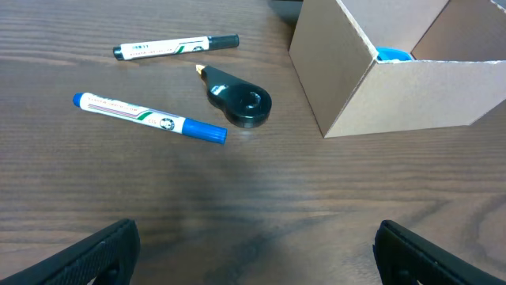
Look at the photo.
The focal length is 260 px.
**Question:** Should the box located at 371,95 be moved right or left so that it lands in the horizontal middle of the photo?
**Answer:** left

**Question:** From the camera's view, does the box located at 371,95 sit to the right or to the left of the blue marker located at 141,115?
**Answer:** right

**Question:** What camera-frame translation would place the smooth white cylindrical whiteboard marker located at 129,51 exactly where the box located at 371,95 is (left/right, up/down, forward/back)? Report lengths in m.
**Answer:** right 0.23 m; down 0.06 m; back 0.06 m

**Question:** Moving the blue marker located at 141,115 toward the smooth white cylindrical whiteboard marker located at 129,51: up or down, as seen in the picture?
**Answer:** up

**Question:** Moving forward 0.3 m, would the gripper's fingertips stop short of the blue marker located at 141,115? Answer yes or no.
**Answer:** no

